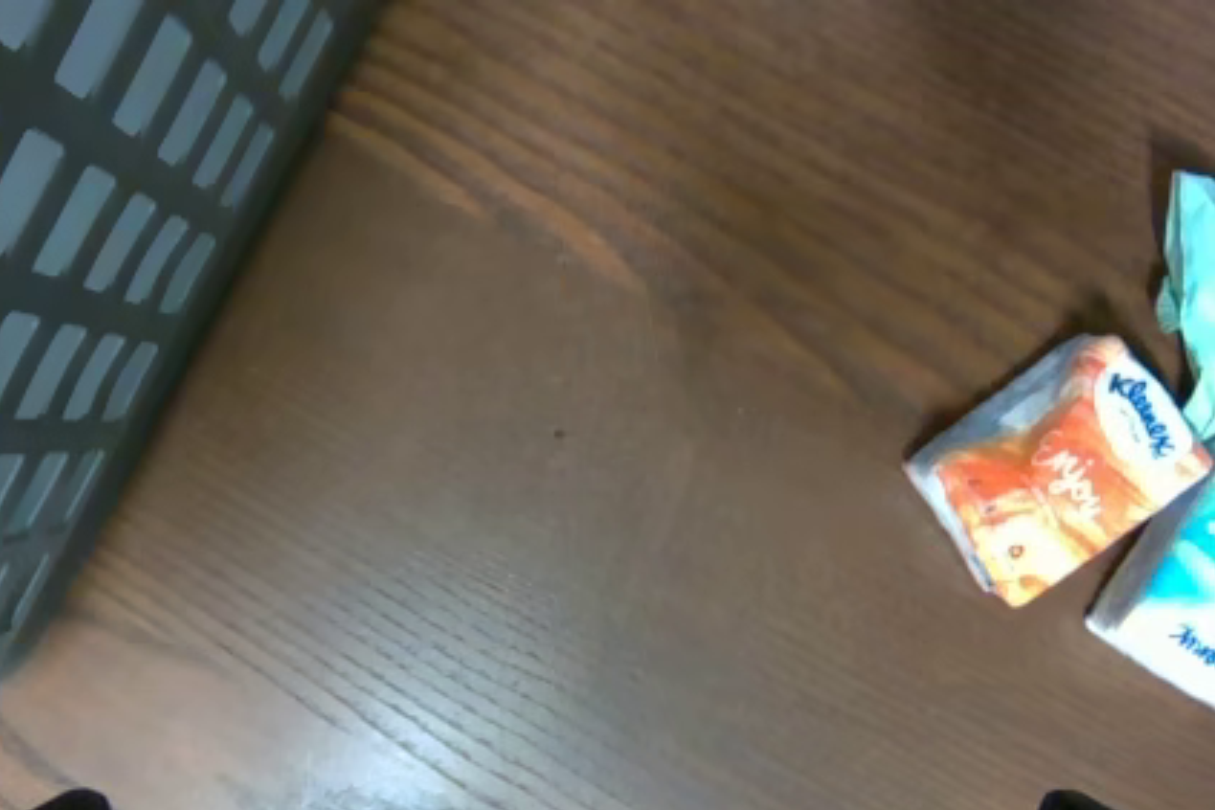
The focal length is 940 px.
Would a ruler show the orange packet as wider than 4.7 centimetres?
yes

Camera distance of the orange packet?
27.1 centimetres

